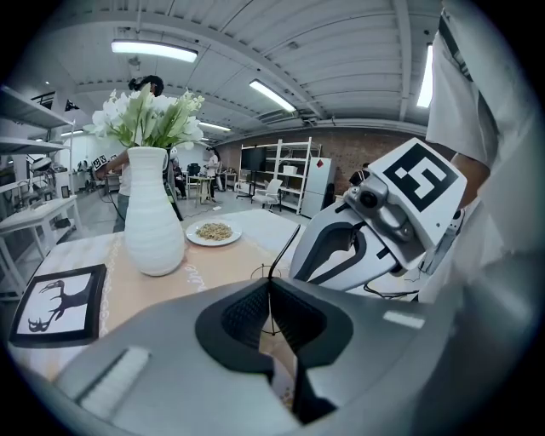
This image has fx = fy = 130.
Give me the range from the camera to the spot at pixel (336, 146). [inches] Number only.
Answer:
117
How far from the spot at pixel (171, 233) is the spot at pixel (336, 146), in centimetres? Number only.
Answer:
394
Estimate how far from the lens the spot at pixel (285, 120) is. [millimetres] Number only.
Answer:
3288
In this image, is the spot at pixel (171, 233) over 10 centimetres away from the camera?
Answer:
yep
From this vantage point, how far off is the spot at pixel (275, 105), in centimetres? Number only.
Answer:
280
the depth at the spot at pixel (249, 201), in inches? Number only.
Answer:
157
